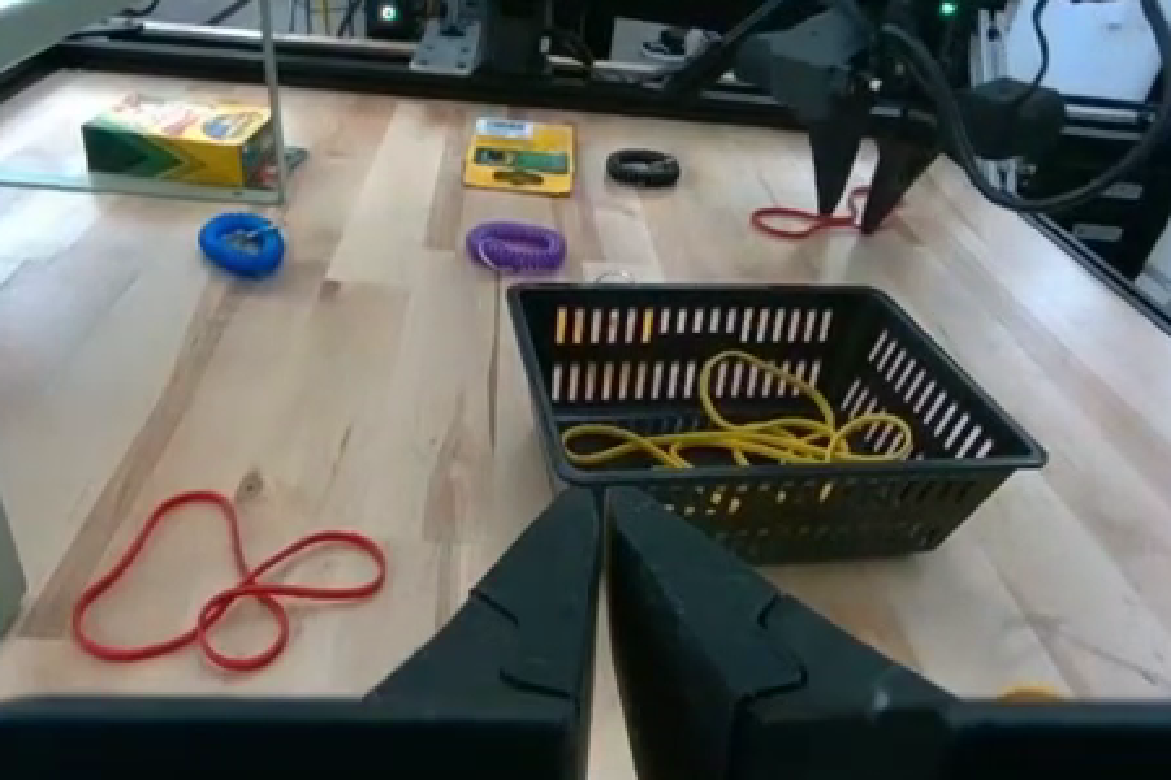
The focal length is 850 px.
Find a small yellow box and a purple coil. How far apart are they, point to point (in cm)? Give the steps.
Small yellow box: at (186, 141), depth: about 50.3 cm
Purple coil: at (513, 248), depth: about 46.3 cm
Difference across the image: about 20.9 cm
Depth difference = 50.3 - 46.3 = 4.0 cm
Total distance = sqrt(difference across the image^2 + depth difference^2) = sqrt(20.9^2 + 4.0^2) = 21.3 cm
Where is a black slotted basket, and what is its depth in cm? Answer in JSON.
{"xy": [618, 341], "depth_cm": 33.6}
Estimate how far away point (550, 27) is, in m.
0.706
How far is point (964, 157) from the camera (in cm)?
44.8
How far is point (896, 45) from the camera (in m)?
0.456
